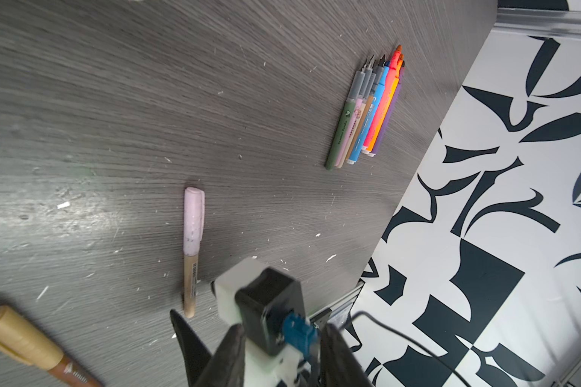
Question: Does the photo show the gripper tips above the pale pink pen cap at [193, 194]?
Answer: no

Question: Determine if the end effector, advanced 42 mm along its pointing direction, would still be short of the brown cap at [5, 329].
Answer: no

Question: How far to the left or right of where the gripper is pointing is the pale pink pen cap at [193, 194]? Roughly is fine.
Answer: left 66 mm

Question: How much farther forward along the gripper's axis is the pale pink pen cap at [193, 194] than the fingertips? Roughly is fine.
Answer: 112 mm

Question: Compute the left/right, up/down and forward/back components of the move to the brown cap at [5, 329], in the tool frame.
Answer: left 149 mm / down 34 mm / forward 30 mm

